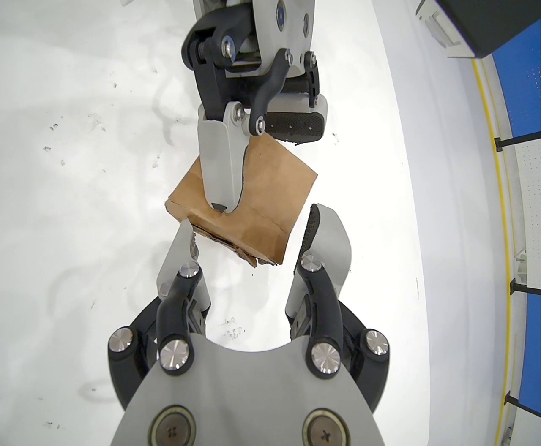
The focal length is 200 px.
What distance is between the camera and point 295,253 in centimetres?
24.4

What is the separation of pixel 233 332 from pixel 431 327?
1.849 m

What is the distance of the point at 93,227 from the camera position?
0.183 meters

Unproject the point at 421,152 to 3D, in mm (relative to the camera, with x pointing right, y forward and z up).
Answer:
(1188, 1352, 483)

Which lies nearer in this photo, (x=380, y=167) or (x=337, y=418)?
(x=337, y=418)

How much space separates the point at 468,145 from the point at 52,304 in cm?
256.2

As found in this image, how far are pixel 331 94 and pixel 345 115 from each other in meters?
0.034

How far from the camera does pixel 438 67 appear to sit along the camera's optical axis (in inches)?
57.35

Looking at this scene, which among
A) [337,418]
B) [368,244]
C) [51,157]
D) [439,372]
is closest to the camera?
[337,418]

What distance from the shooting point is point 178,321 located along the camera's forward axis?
0.220ft

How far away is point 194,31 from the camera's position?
8.0 centimetres

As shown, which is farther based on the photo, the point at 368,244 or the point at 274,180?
the point at 368,244

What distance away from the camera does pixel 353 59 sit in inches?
10.88

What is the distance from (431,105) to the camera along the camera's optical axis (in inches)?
55.39

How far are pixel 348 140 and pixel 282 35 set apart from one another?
216 millimetres

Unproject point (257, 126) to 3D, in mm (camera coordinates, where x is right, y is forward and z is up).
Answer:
(1, 99, 46)

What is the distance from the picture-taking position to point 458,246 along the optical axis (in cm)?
147.4

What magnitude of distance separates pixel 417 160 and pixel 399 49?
81.9 centimetres

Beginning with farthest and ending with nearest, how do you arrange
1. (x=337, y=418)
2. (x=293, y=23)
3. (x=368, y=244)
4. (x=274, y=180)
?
(x=368, y=244)
(x=274, y=180)
(x=293, y=23)
(x=337, y=418)

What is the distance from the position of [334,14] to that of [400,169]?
0.248 m

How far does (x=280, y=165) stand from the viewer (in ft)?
0.476

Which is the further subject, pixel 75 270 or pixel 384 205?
pixel 384 205

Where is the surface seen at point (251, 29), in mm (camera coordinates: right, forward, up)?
(-1, 84, 83)
